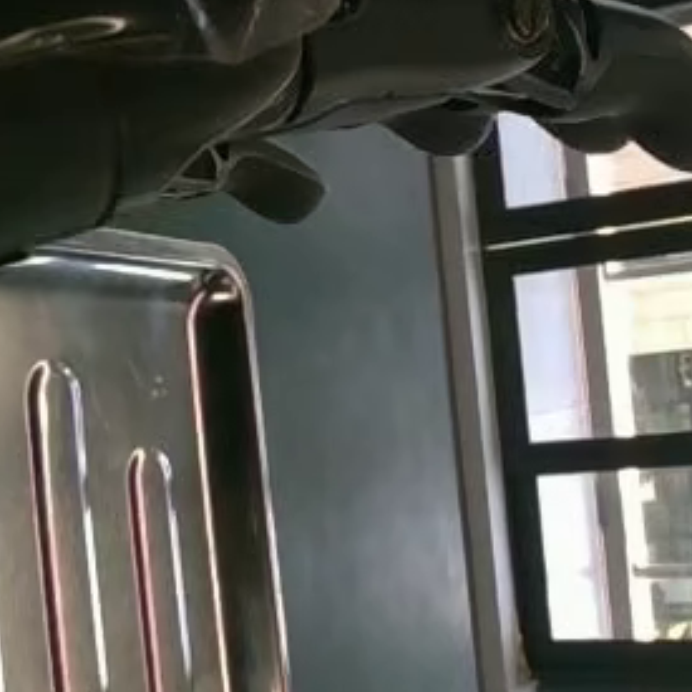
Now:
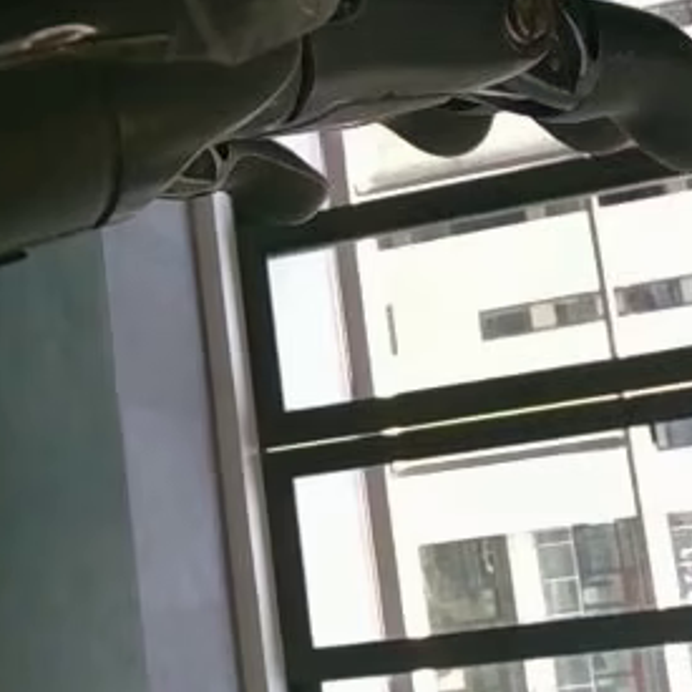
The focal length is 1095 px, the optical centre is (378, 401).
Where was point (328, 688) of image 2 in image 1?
[541, 482]
